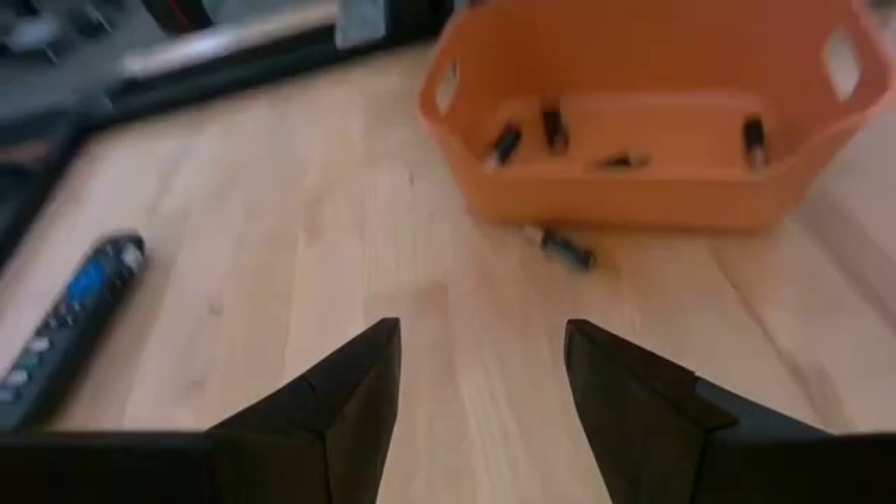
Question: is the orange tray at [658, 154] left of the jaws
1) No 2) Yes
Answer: 1) No

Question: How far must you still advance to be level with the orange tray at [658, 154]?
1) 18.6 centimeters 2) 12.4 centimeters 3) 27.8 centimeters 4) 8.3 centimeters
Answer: 1) 18.6 centimeters

